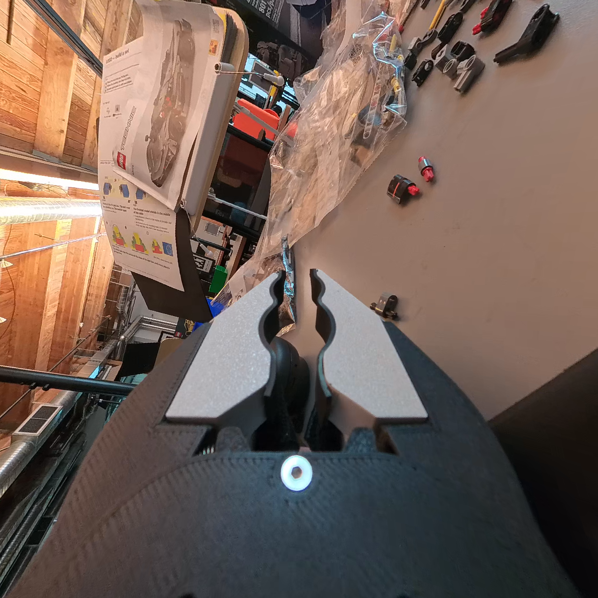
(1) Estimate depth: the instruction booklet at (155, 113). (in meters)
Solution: It's 0.413 m away.
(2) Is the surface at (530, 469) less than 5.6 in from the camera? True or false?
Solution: true
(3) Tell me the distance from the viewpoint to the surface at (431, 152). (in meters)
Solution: Approximately 0.167 m.
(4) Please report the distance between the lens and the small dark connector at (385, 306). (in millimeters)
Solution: Looks like 155 mm.
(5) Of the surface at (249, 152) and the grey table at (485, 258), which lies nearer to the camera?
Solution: Pretty sure it's the grey table at (485, 258).
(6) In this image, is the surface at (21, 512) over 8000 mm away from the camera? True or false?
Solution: false
